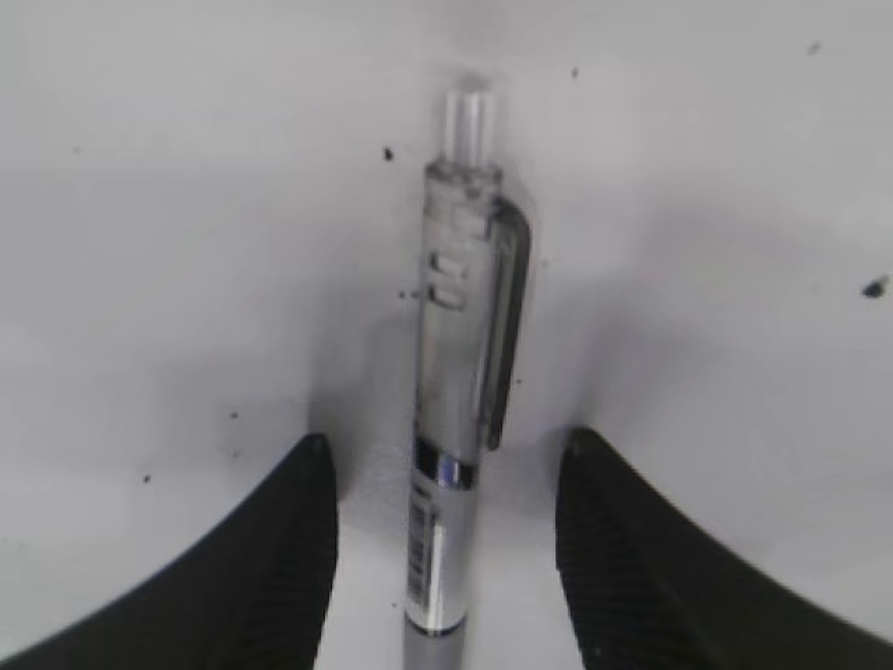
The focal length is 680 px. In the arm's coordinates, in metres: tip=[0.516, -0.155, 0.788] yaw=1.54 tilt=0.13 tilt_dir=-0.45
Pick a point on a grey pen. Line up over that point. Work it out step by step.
Grey pen: at (476, 247)
Going straight down, the gripper lands at: (442, 452)
Gap right in the picture ≈ 0.005 m
Gap up in the picture ≈ 0.043 m
Picture right, in the arm's axes = (cos(yaw), sin(yaw)) = (cos(1.54), sin(1.54)) = (0.031, 1.000)
Picture up, in the arm's axes = (-sin(yaw), cos(yaw)) = (-1.000, 0.031)
Move = gap right × picture right + gap up × picture up = 0.005 × (0.031, 1.000) + 0.043 × (-1.000, 0.031) = (-0.043, 0.006) m
New position = tip + move = (0.516, -0.155) + (-0.043, 0.006) = (0.473, -0.149) m
Distance to move = √((-0.043)² + 0.006²) = 0.043 m
Lined up already (within 0.02 m)? 0.043 ≥ 0.02, so no
